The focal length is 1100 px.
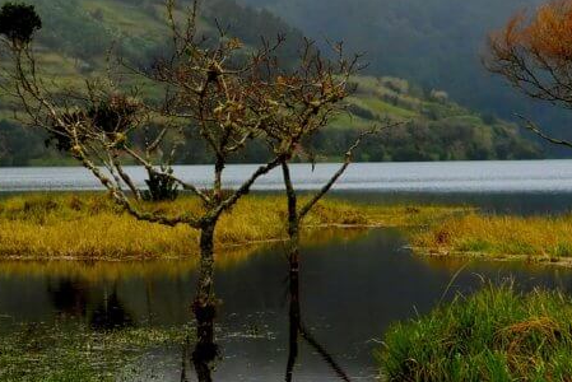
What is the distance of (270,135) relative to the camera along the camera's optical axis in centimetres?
3149

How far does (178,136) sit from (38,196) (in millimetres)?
34115

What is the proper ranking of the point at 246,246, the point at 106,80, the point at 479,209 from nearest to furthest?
the point at 106,80 < the point at 246,246 < the point at 479,209

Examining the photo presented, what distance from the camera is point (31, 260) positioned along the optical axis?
42.1 meters

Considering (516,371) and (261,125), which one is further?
(261,125)

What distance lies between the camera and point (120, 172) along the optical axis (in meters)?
25.5

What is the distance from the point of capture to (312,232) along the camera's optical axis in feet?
194

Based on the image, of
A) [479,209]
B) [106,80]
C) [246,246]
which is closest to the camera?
[106,80]

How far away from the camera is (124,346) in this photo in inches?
902

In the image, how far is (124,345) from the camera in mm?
23075

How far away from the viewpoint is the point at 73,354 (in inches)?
855

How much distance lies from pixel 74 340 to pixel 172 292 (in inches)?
358

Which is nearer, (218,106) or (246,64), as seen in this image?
(218,106)

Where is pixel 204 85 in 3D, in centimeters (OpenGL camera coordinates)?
(-189, 243, -2542)

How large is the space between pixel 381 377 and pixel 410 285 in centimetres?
1468

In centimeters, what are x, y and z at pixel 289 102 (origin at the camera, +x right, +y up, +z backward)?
(8, 237, -2971)

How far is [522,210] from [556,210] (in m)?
2.18

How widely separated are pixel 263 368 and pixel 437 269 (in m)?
19.6

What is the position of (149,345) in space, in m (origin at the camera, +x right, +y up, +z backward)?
(-2.91, -3.32, -23.22)

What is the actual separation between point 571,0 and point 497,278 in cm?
2524

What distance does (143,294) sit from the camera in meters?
31.9

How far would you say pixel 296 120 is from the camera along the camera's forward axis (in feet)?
89.0

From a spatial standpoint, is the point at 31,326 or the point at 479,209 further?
the point at 479,209
